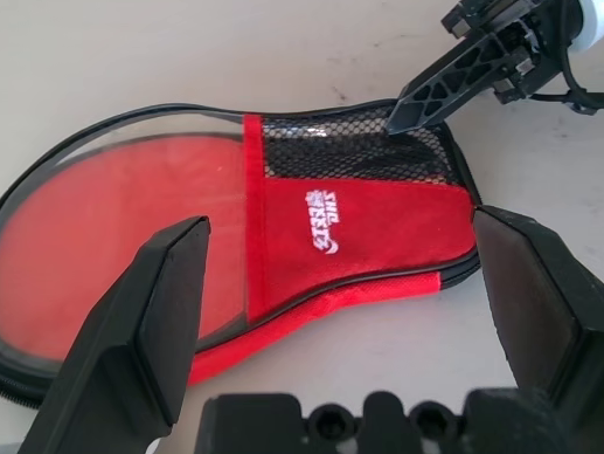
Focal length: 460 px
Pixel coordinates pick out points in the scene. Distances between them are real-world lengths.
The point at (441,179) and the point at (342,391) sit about 6 inches from each other.
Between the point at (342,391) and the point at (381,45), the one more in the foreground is the point at (342,391).
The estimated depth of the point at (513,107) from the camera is 15 inches.
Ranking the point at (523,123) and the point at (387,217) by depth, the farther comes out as the point at (523,123).
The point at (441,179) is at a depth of 11 inches.
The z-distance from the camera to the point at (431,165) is 12 inches.
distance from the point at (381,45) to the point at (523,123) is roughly 7 inches
